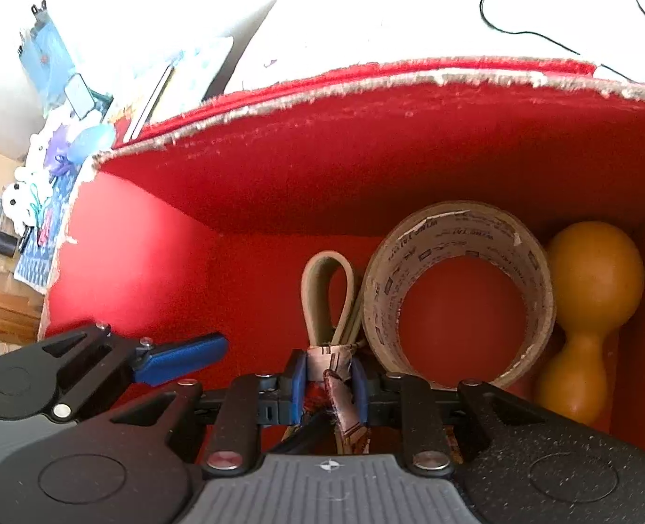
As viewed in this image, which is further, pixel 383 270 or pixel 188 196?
pixel 188 196

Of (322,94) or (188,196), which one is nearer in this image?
(322,94)

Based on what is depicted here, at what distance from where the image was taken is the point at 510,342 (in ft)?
0.487

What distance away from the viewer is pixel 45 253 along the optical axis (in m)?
0.444

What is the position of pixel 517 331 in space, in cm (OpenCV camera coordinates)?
(9.4, 3.3, 14.9)

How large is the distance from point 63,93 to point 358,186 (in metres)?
0.597

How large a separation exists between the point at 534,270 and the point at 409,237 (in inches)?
2.05

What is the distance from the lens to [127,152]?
0.138 meters

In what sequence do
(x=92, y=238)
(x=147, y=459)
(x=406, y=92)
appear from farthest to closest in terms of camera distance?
(x=92, y=238), (x=406, y=92), (x=147, y=459)

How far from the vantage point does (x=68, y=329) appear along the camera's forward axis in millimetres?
141

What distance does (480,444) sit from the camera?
0.204 feet

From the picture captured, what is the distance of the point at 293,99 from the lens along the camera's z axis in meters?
0.098

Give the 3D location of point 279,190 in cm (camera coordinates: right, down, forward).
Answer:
(-2.0, -3.3, 16.1)

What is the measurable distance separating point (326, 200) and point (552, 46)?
0.222 m

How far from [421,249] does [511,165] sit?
0.196 ft

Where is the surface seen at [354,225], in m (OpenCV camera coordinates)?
(0.017, -0.019, 0.186)

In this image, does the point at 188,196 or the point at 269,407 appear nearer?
the point at 269,407

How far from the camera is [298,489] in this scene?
0.048 m

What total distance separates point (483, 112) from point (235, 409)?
10.1 centimetres

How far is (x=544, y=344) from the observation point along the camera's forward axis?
0.098m

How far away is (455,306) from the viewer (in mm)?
167

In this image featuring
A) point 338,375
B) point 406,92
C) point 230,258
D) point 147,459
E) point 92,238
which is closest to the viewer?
point 147,459

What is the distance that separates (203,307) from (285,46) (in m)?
0.260
